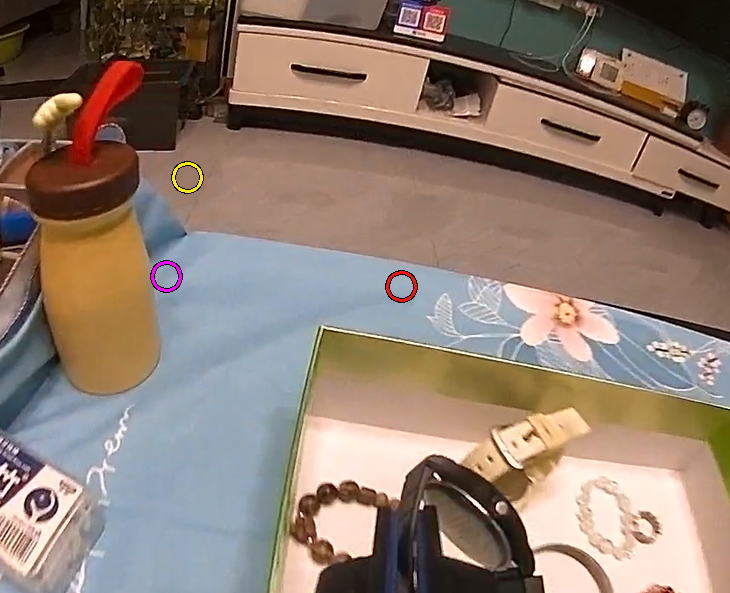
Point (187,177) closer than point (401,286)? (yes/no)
No.
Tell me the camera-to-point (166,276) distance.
Its depth is about 38.4 cm.
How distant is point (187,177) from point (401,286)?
Estimated: 116.4 cm.
